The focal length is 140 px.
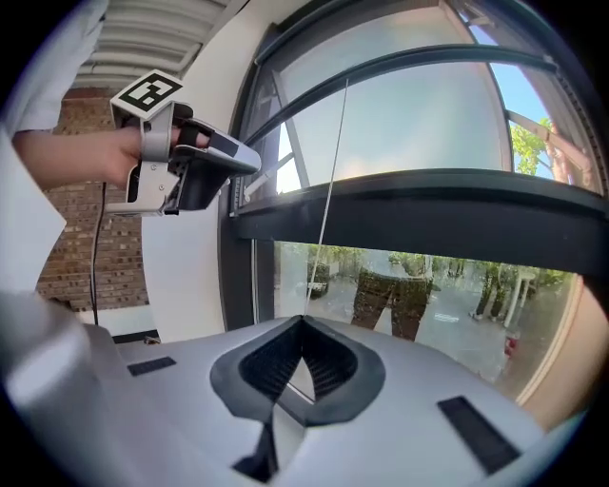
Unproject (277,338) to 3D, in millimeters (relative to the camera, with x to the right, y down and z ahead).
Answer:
(-16, 56, 76)

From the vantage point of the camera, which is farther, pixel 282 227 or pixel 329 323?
pixel 282 227

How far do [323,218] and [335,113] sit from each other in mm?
527

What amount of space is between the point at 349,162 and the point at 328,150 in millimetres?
106

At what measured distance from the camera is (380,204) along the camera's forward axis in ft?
0.552

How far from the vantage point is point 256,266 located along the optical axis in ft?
1.748

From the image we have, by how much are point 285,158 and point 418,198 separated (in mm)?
597

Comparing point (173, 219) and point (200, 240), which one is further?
point (200, 240)

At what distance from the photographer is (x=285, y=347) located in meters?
0.083

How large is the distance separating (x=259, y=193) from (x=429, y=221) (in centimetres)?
52.5

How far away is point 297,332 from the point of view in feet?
0.314

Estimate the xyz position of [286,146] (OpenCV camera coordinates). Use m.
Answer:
(-0.077, -0.456, 0.584)

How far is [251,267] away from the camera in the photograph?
530mm

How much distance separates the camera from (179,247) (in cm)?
37.4

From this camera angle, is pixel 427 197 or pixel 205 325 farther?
pixel 205 325

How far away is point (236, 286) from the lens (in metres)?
0.499

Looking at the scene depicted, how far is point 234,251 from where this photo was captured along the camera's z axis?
1.579ft
